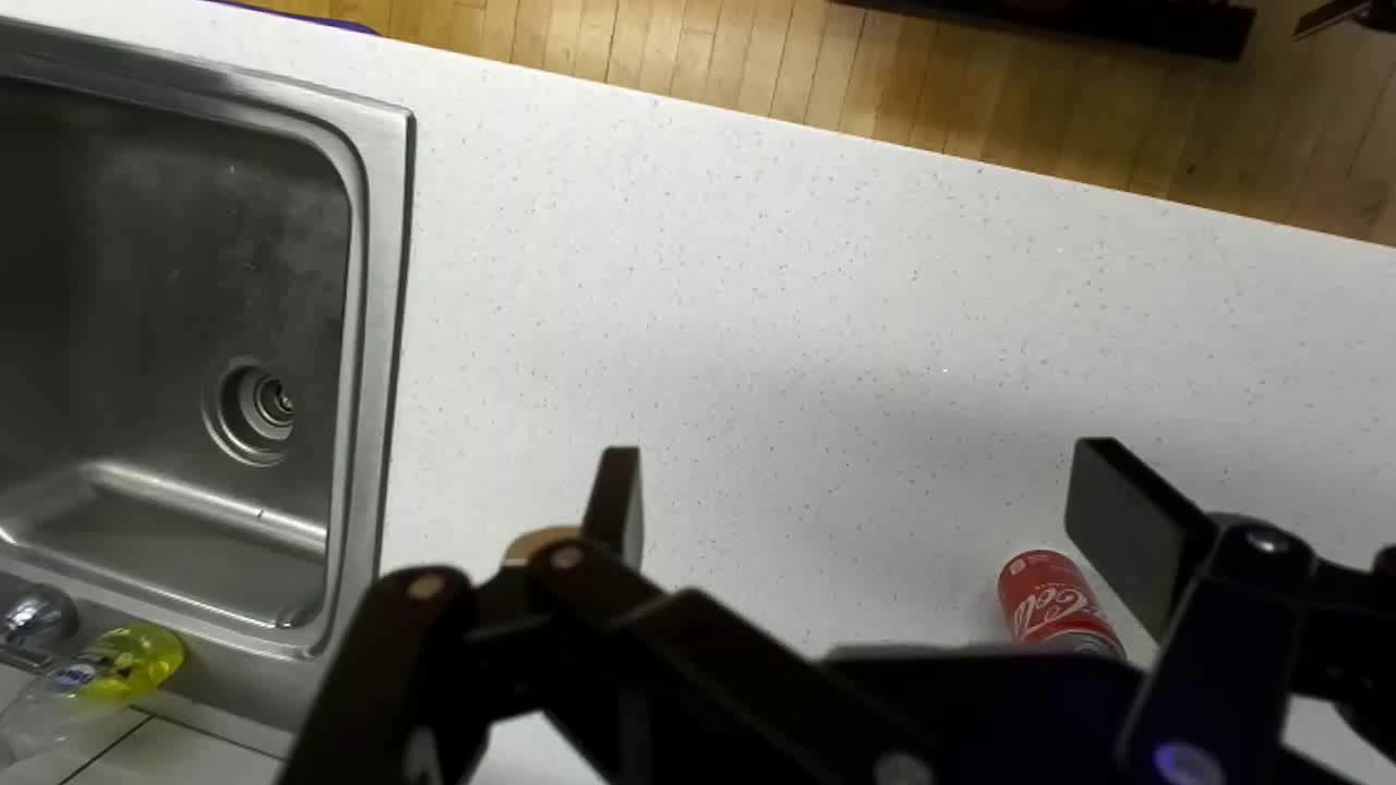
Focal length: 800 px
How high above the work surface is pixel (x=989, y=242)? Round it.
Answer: It's 0 centimetres up.
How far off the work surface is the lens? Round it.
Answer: It's 54 centimetres up.
